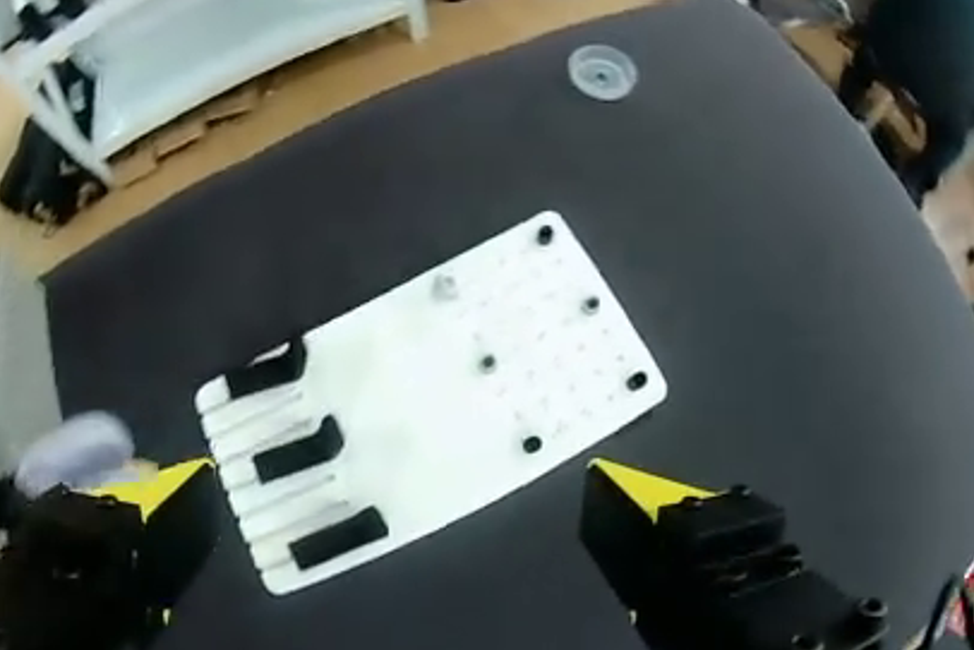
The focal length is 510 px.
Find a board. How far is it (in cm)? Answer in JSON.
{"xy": [423, 382], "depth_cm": 32.9}
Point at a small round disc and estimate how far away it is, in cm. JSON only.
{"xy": [600, 68], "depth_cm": 41.5}
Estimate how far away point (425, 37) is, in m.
1.467
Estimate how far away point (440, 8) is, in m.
1.515
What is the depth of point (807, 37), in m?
1.040
